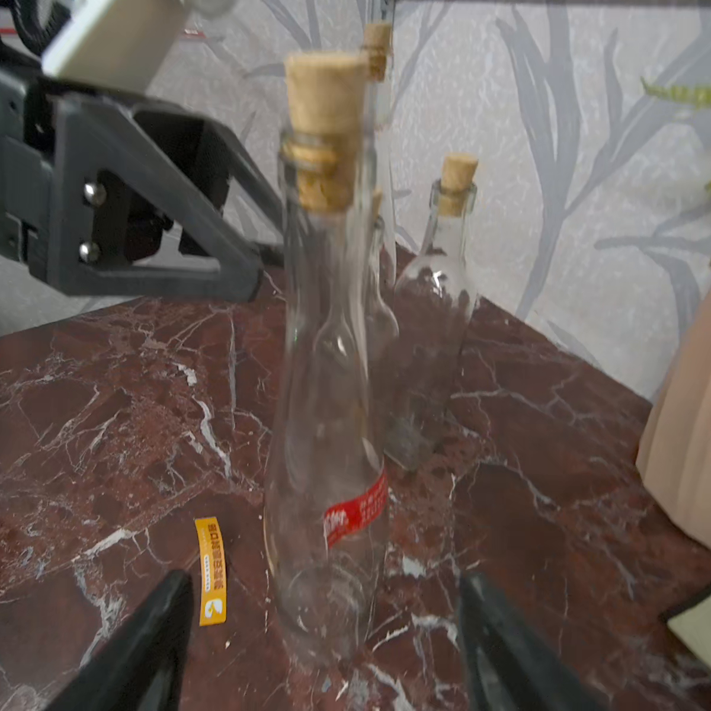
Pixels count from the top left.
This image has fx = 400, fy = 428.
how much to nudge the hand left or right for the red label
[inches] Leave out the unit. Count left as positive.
-0.6
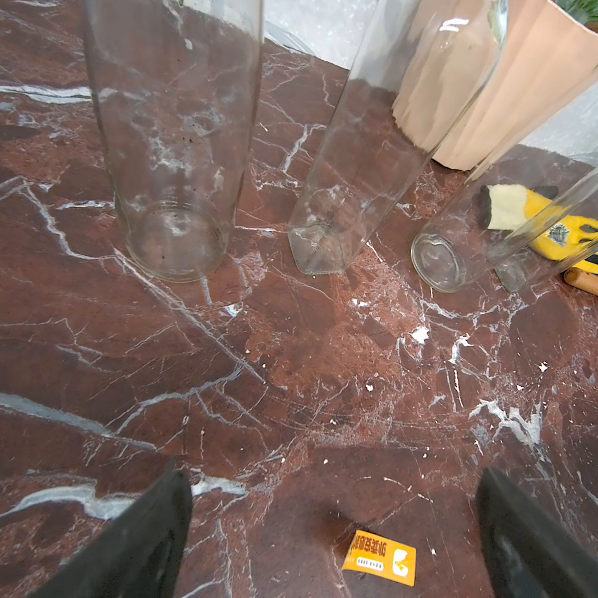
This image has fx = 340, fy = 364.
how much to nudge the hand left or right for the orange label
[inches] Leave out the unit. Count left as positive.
-1.3
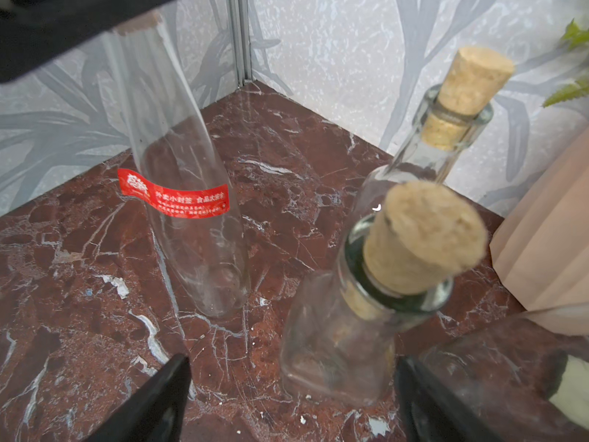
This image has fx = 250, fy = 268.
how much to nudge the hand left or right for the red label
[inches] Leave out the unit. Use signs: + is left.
3.0
